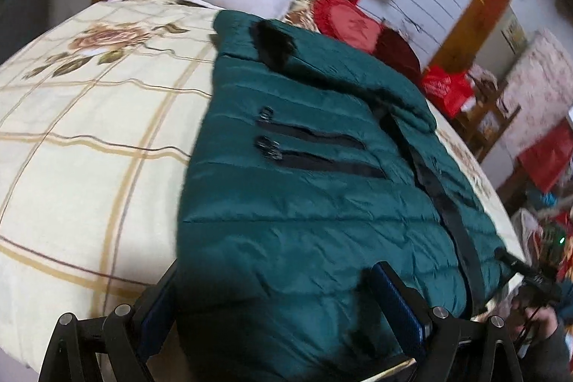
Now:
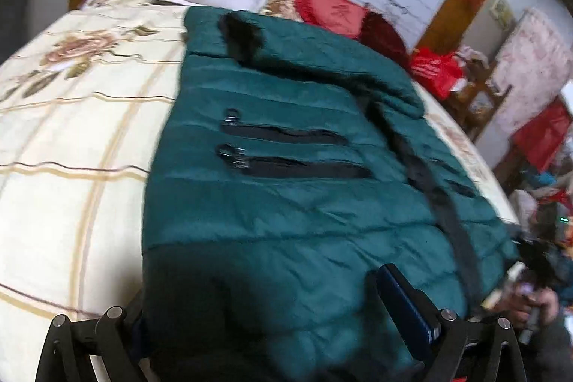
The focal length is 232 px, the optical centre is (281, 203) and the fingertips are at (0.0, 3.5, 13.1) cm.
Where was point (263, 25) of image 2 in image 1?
[294, 35]
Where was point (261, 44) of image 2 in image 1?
[293, 52]
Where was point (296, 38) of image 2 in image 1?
[322, 50]
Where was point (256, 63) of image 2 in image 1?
[287, 69]
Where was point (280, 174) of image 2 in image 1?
[308, 167]
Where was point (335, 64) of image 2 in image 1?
[356, 77]
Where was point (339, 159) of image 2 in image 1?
[358, 160]
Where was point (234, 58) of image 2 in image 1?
[264, 63]
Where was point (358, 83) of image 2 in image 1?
[376, 96]
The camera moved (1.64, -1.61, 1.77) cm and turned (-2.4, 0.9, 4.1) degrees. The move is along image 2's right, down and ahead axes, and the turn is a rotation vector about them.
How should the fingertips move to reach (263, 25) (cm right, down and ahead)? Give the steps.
Match in image 1: (294, 35)
Lens distortion: too large to triangulate
Depth by eye ≈ 19.4 cm
Right of the camera ≈ -1.9 cm
Down from the camera ≈ -19.1 cm
From the fingertips = (right, down, depth) − fingertips = (-1.9, -19.1, 19.4) − (0.0, 3.5, 13.1) = (-1.9, -22.6, 6.3) cm
Between the fingers? no
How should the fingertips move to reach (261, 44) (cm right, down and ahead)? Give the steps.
Match in image 1: (293, 52)
Lens distortion: too large to triangulate
Depth by eye ≈ 18.7 cm
Right of the camera ≈ -2.0 cm
Down from the camera ≈ -15.6 cm
From the fingertips = (right, down, depth) − fingertips = (-2.0, -15.6, 18.7) − (0.0, 3.5, 13.1) = (-2.0, -19.1, 5.6) cm
Between the fingers? no
